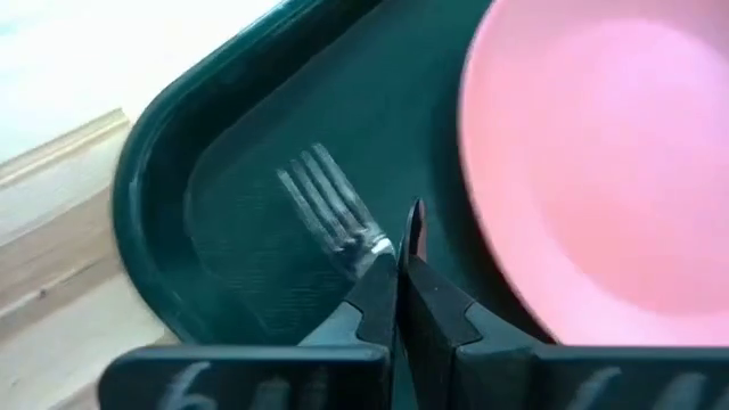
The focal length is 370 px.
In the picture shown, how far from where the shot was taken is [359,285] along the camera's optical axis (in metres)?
0.08

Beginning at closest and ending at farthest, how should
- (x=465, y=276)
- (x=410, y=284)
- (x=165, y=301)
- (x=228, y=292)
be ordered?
(x=410, y=284) < (x=165, y=301) < (x=228, y=292) < (x=465, y=276)

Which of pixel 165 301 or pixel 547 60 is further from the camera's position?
pixel 547 60

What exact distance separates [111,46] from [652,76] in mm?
294

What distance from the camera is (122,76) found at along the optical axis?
0.567ft

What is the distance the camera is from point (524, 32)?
0.20 metres

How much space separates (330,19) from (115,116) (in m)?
0.11

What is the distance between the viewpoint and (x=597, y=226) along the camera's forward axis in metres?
0.19

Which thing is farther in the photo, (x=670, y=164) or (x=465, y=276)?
(x=670, y=164)

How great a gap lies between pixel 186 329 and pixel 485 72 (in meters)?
0.17

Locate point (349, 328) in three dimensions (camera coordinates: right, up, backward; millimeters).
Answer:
(-3, -20, -62)

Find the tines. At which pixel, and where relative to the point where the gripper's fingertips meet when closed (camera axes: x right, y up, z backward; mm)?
[324, 206], offset (-31, 20, -67)

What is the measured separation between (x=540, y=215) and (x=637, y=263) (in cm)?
5.9

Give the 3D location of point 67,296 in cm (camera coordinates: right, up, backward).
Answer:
(-12.5, -3.7, -15.3)

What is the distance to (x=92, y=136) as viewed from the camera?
0.17m

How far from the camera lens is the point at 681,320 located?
0.601ft

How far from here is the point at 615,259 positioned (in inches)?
7.30

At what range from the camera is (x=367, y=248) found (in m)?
0.18
